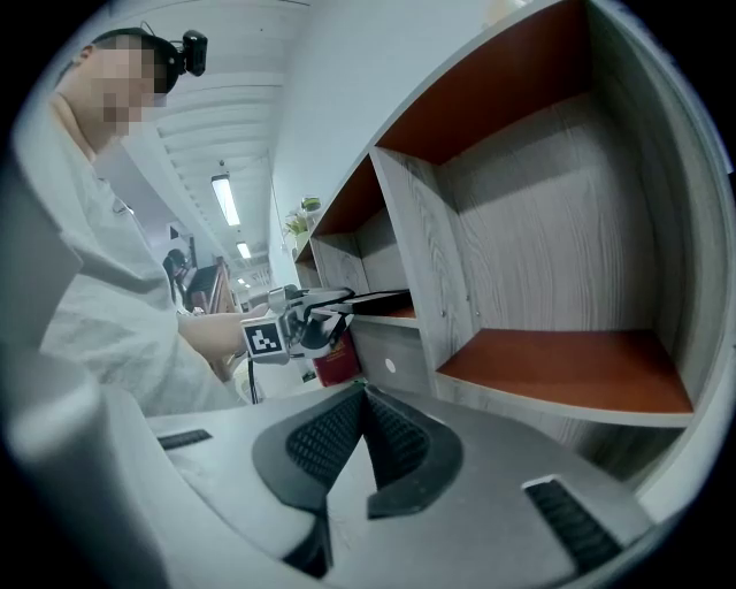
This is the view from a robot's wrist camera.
Next: the spot at pixel [461, 221] or the spot at pixel [306, 230], which is closer to the camera?
Answer: The spot at pixel [461, 221]
How far into the scene is the spot at pixel [511, 258], counting from the camera?
Answer: 18.8 cm
What depth would a depth sensor at the camera report for the spot at pixel [227, 168]?
Answer: 139.1 cm
How far is the spot at pixel [412, 206] from me, looking through this camera?
Answer: 18.0 cm
What is the distance between the camera and the spot at pixel [324, 303]?
Answer: 27.8 cm
Depth of the spot at pixel [361, 185] from the viewer?
Answer: 24.2 cm
How far is it from the spot at pixel [361, 185] over to the spot at pixel [412, 206]?
Answer: 11.0 cm
I need the actual distance from the spot at pixel [324, 303] to the spot at pixel [227, 168], not the on-screen one.
Answer: 240.4 cm
